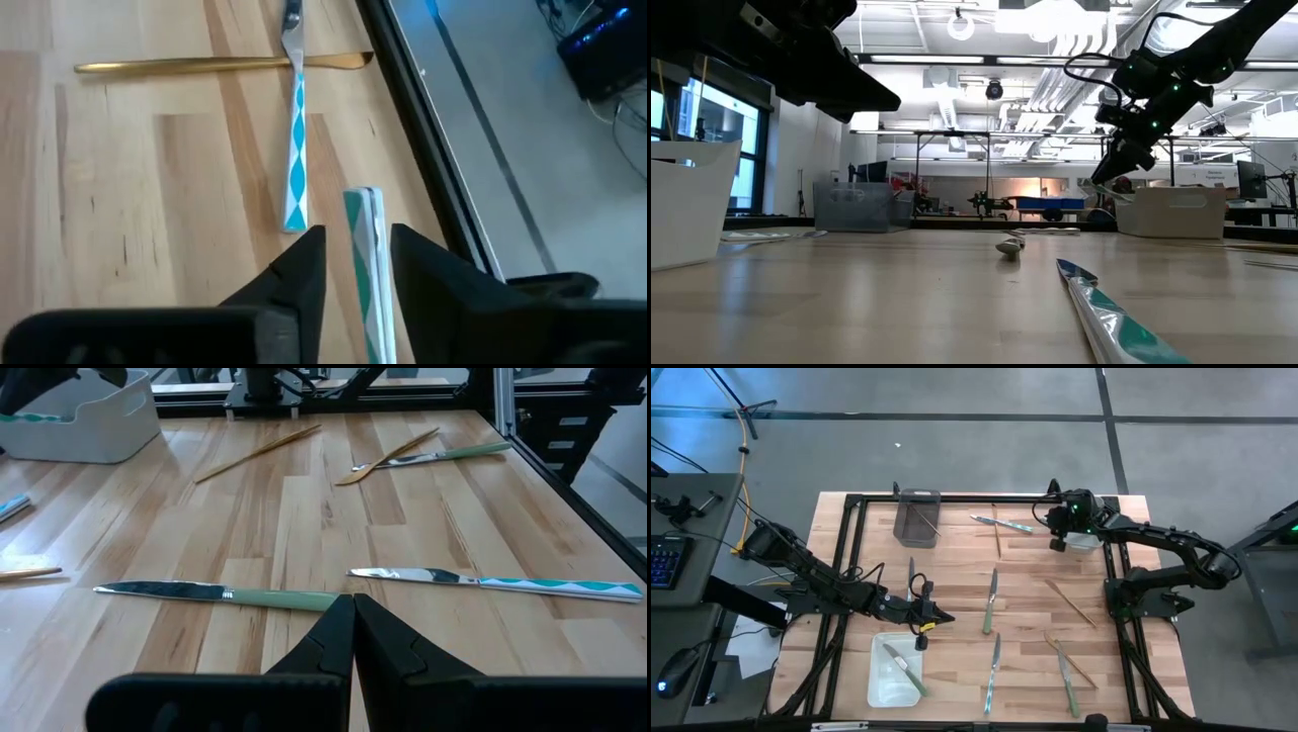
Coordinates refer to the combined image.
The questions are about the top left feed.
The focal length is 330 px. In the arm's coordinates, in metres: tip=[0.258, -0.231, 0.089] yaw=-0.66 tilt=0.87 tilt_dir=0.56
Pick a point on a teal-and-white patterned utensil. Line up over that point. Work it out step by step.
Teal-and-white patterned utensil: at (365, 252)
Where the gripper would land: (362, 238)
Offset right in the picture ≈ 0.001 m
Offset up in the picture ≈ -0.005 m
Picture right, in the arm's axes = (cos(yaw), sin(yaw)) = (cos(-0.66), sin(-0.66)) = (0.790, -0.613)
Picture up, in the arm's axes = (-sin(yaw), cos(yaw)) = (0.613, 0.790)
Move = offset right × picture right + offset up × picture up = 0.001 × (0.790, -0.613) + (-0.005) × (0.613, 0.790) = (-0.002, -0.005) m
Target = tip + move = (0.258, -0.231) + (-0.002, -0.005) = (0.256, -0.236) m
Distance to move = √((-0.002)² + (-0.005)²) = 0.005 m
Lined up before moving (within 0.02 m)? 0.005 < 0.02, so yes
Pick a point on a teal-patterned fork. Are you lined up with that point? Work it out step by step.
Teal-patterned fork: at (294, 152)
Where the gripper would land: (362, 238)
Offset right in the picture ≈ 0.000 m
Offset up in the picture ≈ 0.082 m
Picture right, in the arm's axes = (cos(yaw), sin(yaw)) = (cos(-0.66), sin(-0.66)) = (0.790, -0.613)
Picture up, in the arm's axes = (-sin(yaw), cos(yaw)) = (0.613, 0.790)
Move = offset right × picture right + offset up × picture up = 0.000 × (0.790, -0.613) + 0.082 × (0.613, 0.790) = (0.050, 0.065) m
Target = tip + move = (0.258, -0.231) + (0.050, 0.065) = (0.308, -0.166) m
Distance to move = √(0.050² + 0.065²) = 0.082 m
Lined up (within 0.02 m)? 0.082 ≥ 0.02, so no
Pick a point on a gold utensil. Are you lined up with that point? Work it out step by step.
Gold utensil: at (223, 63)
Where the gripper would land: (362, 238)
Offset right in the picture ≈ -0.054 m
Offset up in the picture ≈ 0.142 m
Picture right, in the arm's axes = (cos(yaw), sin(yaw)) = (cos(-0.66), sin(-0.66)) = (0.790, -0.613)
Picture up, in the arm's axes = (-sin(yaw), cos(yaw)) = (0.613, 0.790)
Move = offset right × picture right + offset up × picture up = -0.054 × (0.790, -0.613) + 0.142 × (0.613, 0.790) = (0.044, 0.145) m
Target = tip + move = (0.258, -0.231) + (0.044, 0.145) = (0.302, -0.086) m
Distance to move = √(0.044² + 0.145²) = 0.152 m
Lined up (within 0.02 m)? 0.152 ≥ 0.02, so no
